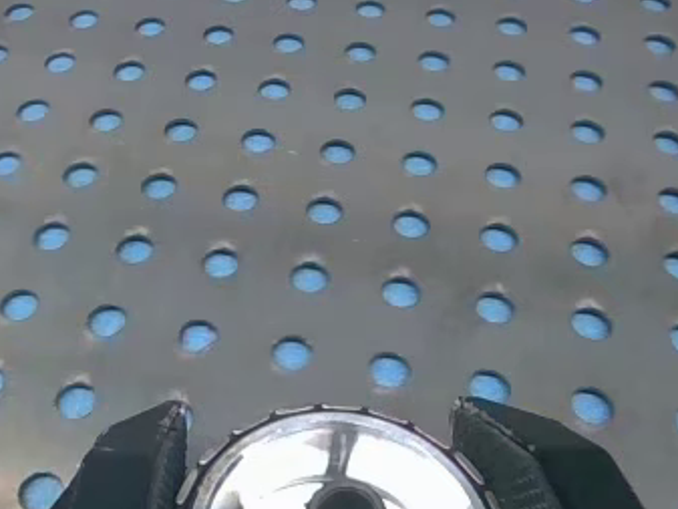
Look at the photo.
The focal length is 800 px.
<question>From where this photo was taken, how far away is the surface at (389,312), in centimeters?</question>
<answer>Roughly 14.5 centimeters.</answer>
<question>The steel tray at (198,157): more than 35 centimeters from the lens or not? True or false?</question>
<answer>False.</answer>
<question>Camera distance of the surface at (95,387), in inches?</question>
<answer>Roughly 5.0 inches.</answer>
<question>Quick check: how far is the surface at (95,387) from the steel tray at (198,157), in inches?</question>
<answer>Roughly 2.2 inches.</answer>
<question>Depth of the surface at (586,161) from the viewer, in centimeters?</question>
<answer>Roughly 17.5 centimeters.</answer>
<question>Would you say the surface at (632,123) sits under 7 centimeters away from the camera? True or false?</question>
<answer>False.</answer>
